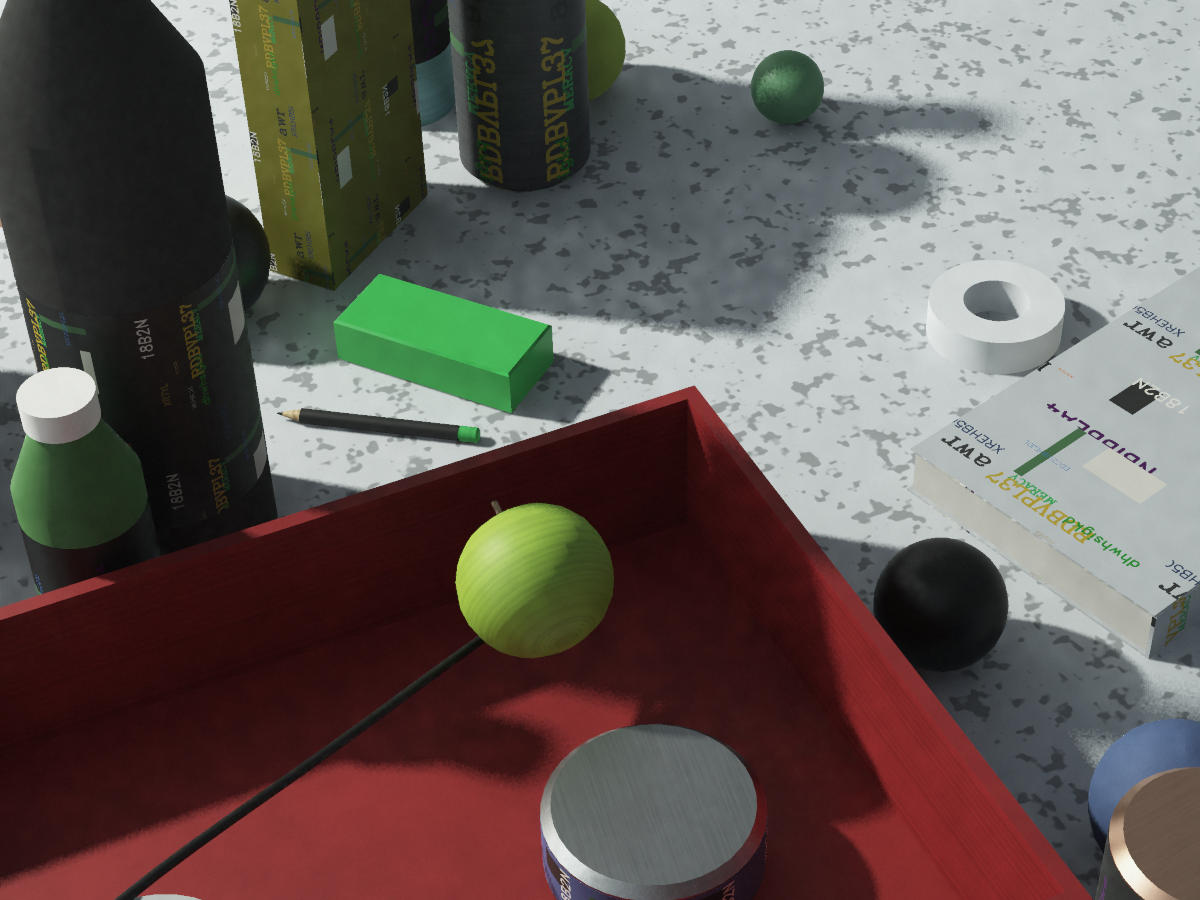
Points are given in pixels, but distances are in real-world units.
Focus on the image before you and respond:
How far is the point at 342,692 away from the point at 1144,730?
1.060ft

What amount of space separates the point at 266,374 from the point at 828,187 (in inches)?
12.48

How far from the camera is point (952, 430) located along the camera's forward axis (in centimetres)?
102.7

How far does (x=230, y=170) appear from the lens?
1.239 metres

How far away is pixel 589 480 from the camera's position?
3.202 feet

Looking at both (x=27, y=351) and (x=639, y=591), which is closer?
(x=639, y=591)

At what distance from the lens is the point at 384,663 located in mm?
960

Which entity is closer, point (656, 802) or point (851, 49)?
point (656, 802)

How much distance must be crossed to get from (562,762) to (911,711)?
13.4 cm

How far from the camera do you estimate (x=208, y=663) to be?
94.5cm

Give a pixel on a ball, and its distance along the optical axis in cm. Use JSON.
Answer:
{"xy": [787, 87], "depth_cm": 123.0}

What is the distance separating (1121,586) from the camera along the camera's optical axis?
951 mm

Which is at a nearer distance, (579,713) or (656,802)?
(656,802)

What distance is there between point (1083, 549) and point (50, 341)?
0.434 m

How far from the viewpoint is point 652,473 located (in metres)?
0.990

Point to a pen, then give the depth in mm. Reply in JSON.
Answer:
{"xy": [384, 424], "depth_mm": 1069}

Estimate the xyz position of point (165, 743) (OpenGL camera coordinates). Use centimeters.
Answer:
(-17.6, -11.9, -93.0)

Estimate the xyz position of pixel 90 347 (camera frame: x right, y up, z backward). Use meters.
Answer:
(-0.201, 0.040, -0.906)

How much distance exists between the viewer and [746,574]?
96.9cm
